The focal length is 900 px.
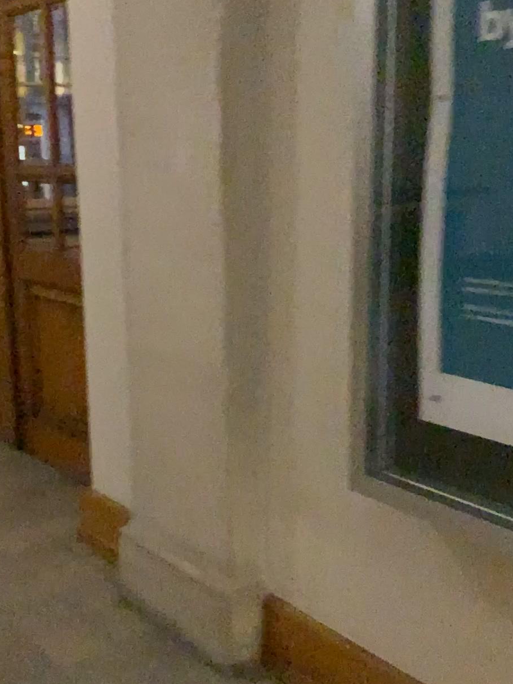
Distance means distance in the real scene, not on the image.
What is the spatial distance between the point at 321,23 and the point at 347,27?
302mm

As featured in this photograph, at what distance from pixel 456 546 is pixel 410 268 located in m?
0.64

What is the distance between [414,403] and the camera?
2.03 metres

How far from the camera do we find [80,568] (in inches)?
128

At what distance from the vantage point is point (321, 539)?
246 cm

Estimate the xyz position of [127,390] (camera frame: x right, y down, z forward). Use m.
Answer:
(-0.44, 0.17, 3.08)

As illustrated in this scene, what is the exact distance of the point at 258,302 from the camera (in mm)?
2412

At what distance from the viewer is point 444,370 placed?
193cm

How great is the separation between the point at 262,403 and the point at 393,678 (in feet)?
2.54

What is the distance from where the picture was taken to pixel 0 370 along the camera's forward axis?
452 centimetres

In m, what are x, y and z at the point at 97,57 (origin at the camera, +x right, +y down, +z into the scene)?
(-0.50, -0.90, 2.82)

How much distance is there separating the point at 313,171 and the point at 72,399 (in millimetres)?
2119

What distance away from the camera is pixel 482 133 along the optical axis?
1779mm

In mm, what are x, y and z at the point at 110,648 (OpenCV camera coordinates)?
(-446, 939, 2741)

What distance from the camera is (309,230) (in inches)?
92.9

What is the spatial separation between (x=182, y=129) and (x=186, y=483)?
104cm

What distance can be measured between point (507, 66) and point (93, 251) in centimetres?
180

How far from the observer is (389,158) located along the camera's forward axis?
1.91 meters
